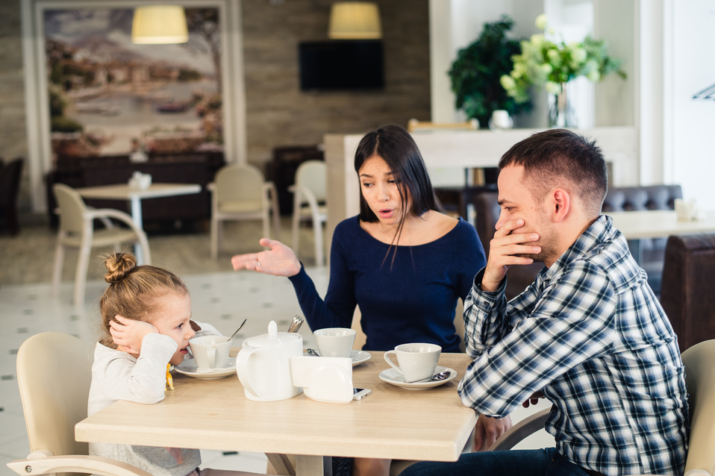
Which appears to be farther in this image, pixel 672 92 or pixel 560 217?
pixel 672 92

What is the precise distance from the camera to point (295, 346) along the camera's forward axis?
1317mm

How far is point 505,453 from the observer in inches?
59.5

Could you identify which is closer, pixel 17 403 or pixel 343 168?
pixel 17 403

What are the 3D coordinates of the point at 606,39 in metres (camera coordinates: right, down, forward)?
(1.62, -1.30, 4.64)

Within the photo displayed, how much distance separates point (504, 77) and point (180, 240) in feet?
16.7

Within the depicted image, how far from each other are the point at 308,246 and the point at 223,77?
4.39m

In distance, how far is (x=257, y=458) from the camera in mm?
2733

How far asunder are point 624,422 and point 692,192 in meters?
3.65

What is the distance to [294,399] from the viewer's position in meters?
1.31

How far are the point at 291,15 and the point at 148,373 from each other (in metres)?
10.4

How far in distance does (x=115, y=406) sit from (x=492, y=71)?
6219 mm

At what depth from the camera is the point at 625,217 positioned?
12.1 ft

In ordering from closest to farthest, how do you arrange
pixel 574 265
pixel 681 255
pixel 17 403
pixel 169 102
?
1. pixel 574 265
2. pixel 681 255
3. pixel 17 403
4. pixel 169 102

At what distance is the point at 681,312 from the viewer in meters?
2.58

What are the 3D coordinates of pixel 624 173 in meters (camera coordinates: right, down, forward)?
(1.68, -0.41, 4.48)

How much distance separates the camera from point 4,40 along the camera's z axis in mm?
10231

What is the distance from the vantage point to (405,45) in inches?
447

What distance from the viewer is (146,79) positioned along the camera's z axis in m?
10.7

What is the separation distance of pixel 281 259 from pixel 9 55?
10.2 m

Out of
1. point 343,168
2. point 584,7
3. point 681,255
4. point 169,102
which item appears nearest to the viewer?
point 681,255

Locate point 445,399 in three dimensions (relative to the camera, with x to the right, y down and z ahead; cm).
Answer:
(16, 29, 128)

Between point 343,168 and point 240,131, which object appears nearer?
point 343,168
